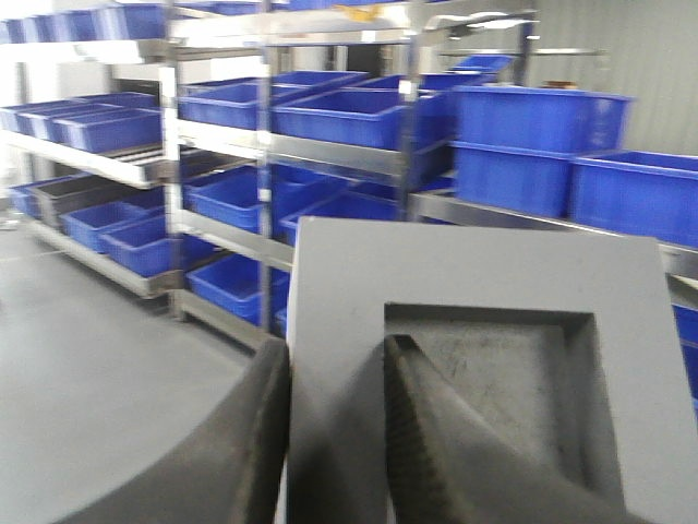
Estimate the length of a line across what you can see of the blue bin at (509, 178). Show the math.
Real size ≈ 32.2 cm
Endpoints: (457, 172), (568, 186)
Size in pixels = √((568 - 457)² + (186 - 172)²) = 112 px
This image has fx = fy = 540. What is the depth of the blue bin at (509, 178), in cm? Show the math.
Distance from the camera = focal length × real size / size in pixels = 540 × 32.2 / 112 = 155.2 cm
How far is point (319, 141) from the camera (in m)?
1.818
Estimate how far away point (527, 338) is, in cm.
13.6
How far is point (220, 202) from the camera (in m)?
2.276
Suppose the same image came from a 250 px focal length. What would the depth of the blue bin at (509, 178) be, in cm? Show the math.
Distance from the camera = focal length × real size / size in pixels = 250 × 32.2 / 112 = 71.9 cm
